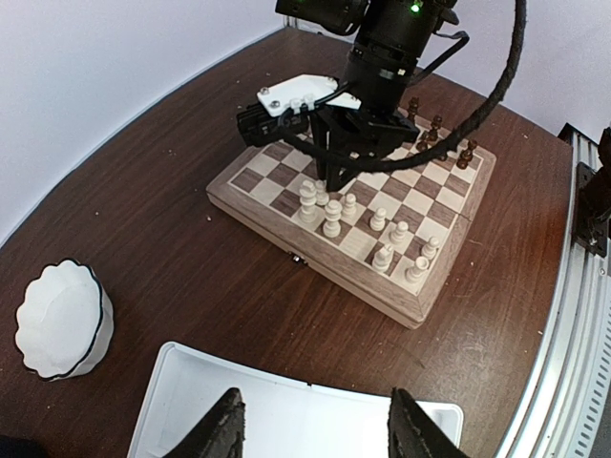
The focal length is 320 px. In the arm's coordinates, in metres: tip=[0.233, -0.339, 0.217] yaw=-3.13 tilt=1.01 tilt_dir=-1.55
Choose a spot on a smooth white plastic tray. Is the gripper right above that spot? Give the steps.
Smooth white plastic tray: at (296, 419)
Spot straight below the gripper: (318, 418)
Gap right in the picture ~ -0.019 m
Gap up in the picture ~ -0.001 m
Picture right, in the arm's axes = (cos(yaw), sin(yaw)) = (cos(-3.13), sin(-3.13)) = (-1.000, -0.012)
Picture up, in the arm's axes = (-sin(yaw), cos(yaw)) = (0.012, -1.000)
Move = gap right * picture right + gap up * picture up = -0.019 * (-1.000, -0.012) + (-0.001) * (0.012, -1.000) = (0.019, 0.001) m
Goal = tip + move = (0.233, -0.339) + (0.019, 0.001) = (0.252, -0.338) m
Distance to move = sqrt(0.019**2 + 0.001**2) = 0.019 m
Lined up (within 0.02 m)? 0.019 < 0.02, so yes
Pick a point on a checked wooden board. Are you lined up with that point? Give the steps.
Checked wooden board: at (435, 196)
Spot straight below the gripper: (318, 418)
Gap right in the picture ~ 0.139 m
Gap up in the picture ~ 0.236 m
Picture right, in the arm's axes = (cos(yaw), sin(yaw)) = (cos(-3.13), sin(-3.13)) = (-1.000, -0.012)
Picture up, in the arm's axes = (-sin(yaw), cos(yaw)) = (0.012, -1.000)
Move = gap right * picture right + gap up * picture up = 0.139 * (-1.000, -0.012) + 0.236 * (0.012, -1.000) = (-0.136, -0.238) m
Goal = tip + move = (0.233, -0.339) + (-0.136, -0.238) = (0.097, -0.577) m
Distance to move = sqrt((-0.136)**2 + (-0.238)**2) = 0.274 m
Lined up (within 0.02 m)? 0.274 >= 0.02, so no
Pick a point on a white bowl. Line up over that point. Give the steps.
White bowl: at (64, 315)
Spot straight below the gripper: (318, 418)
Gap right in the picture ~ -0.303 m
Gap up in the picture ~ 0.077 m
Picture right, in the arm's axes = (cos(yaw), sin(yaw)) = (cos(-3.13), sin(-3.13)) = (-1.000, -0.012)
Picture up, in the arm's axes = (-sin(yaw), cos(yaw)) = (0.012, -1.000)
Move = gap right * picture right + gap up * picture up = -0.303 * (-1.000, -0.012) + 0.077 * (0.012, -1.000) = (0.304, -0.073) m
Goal = tip + move = (0.233, -0.339) + (0.304, -0.073) = (0.537, -0.412) m
Distance to move = sqrt(0.304**2 + (-0.073)**2) = 0.313 m
Lined up to begin with (within 0.02 m)? 0.313 >= 0.02, so no
